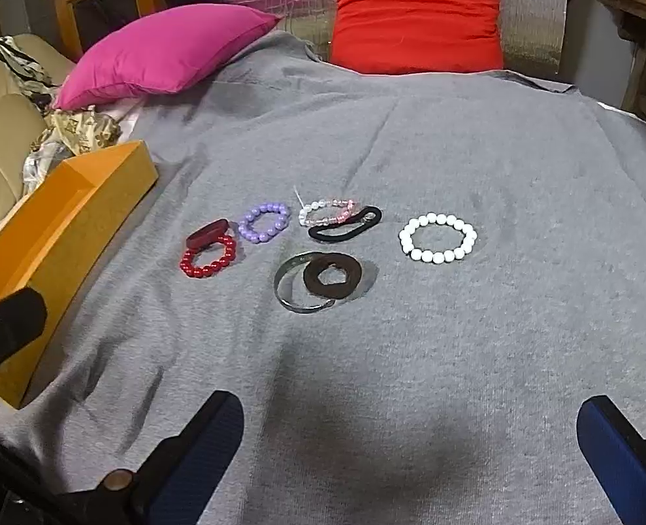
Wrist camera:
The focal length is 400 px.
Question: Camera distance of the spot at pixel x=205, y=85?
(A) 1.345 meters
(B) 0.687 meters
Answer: B

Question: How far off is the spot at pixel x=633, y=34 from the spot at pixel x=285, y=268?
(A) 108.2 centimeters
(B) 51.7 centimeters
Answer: A

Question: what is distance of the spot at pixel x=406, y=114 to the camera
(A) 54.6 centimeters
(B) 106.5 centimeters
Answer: A

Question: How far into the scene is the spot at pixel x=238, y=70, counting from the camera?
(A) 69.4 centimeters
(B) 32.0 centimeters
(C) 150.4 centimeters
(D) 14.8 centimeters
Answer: A

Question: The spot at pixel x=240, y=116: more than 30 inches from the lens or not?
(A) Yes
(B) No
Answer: B

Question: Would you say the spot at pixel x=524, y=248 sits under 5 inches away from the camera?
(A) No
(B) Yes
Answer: A

